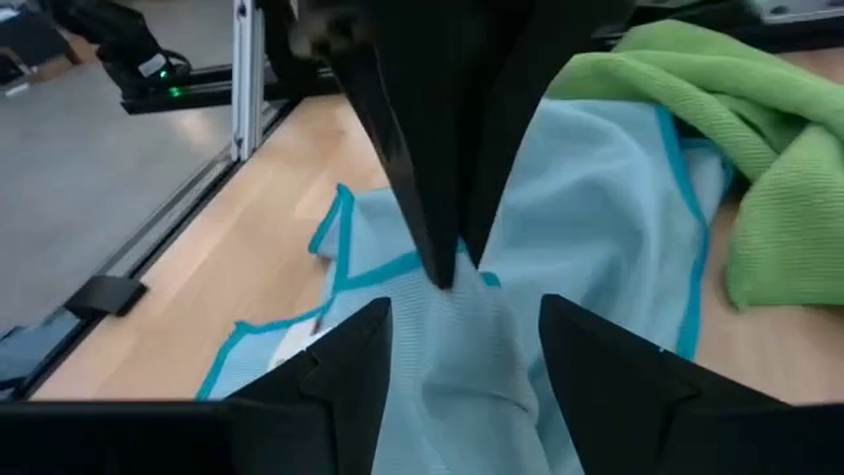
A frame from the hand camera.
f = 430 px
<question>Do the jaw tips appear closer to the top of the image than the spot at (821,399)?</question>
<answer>yes</answer>
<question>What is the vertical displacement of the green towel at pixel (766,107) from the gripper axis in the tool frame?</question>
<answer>44 mm up</answer>
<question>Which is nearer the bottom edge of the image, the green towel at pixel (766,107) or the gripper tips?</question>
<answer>the gripper tips</answer>
